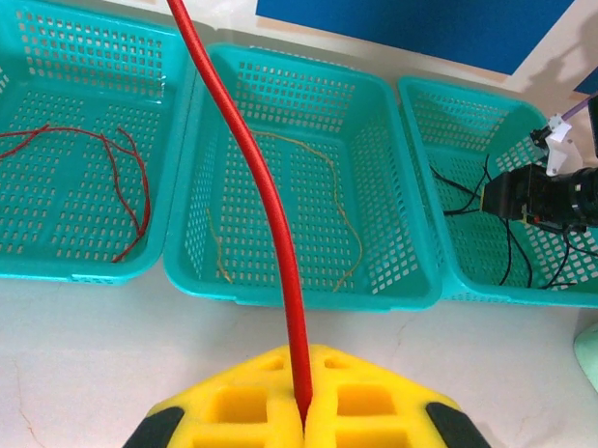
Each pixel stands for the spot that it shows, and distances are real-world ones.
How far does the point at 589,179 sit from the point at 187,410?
473mm

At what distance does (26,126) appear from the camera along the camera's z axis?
18.32 inches

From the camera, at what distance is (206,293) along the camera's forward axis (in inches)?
11.99

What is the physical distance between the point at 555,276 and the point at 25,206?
26.23 inches

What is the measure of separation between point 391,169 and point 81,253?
36.7cm

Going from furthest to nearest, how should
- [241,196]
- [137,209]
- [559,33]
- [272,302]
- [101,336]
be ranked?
1. [559,33]
2. [241,196]
3. [137,209]
4. [101,336]
5. [272,302]

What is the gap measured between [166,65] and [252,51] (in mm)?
117

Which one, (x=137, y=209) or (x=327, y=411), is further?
(x=137, y=209)

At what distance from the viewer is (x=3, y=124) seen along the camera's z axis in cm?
45.6

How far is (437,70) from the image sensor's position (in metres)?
0.592

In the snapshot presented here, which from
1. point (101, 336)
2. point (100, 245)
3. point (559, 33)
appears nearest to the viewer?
point (101, 336)

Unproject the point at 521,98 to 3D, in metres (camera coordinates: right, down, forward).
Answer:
(0.381, -0.214, 0.645)

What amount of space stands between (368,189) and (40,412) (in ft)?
1.384

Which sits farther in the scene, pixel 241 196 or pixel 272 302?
pixel 241 196

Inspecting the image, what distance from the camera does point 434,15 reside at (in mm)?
519

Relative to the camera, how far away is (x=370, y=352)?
42.6cm

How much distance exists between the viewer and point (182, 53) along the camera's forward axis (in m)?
0.488

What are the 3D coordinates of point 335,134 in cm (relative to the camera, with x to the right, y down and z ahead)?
(5.7, -13.8, 58.9)

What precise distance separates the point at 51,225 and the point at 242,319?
23.1 centimetres

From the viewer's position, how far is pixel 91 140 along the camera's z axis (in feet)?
1.568

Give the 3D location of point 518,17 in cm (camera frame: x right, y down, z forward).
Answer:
(30.7, -28.9, 52.5)

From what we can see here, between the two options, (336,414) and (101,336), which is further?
(101,336)

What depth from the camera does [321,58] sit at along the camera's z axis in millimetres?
566
